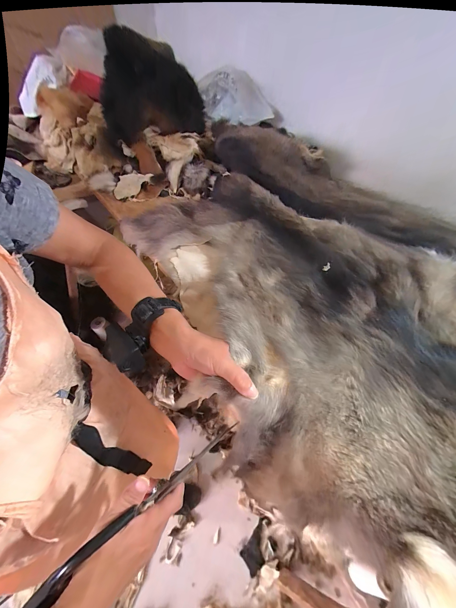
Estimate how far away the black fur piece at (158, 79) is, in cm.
67.4
